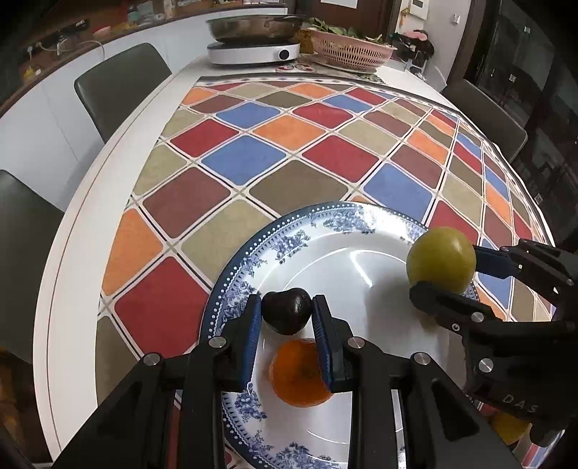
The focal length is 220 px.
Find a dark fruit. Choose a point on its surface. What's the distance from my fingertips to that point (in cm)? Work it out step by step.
Where the fingertips would meet: pixel (286, 303), depth ~ 13.1 cm
Dark fruit: pixel (287, 316), depth ~ 11.2 cm
Ahead = object depth - fingertip depth = 11.2 - 13.1 = -1.9 cm
Right of the fingertips ~ 0.1 cm
Down from the fingertips ~ 0.2 cm
Distance = sqrt(ahead**2 + right**2 + down**2) = sqrt((-1.9)**2 + 0.1**2 + 0.2**2) = 1.9 cm
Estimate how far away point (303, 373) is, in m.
0.094
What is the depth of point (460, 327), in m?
0.080
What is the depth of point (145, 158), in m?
0.222
